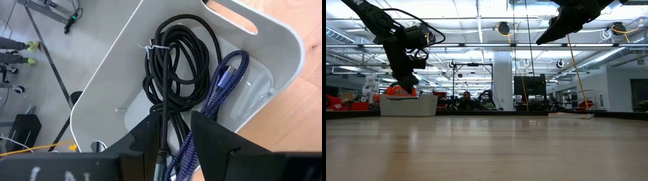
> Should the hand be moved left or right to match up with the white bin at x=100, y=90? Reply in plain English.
Relative to the end effector, the white bin at x=100, y=90 falls on the left.
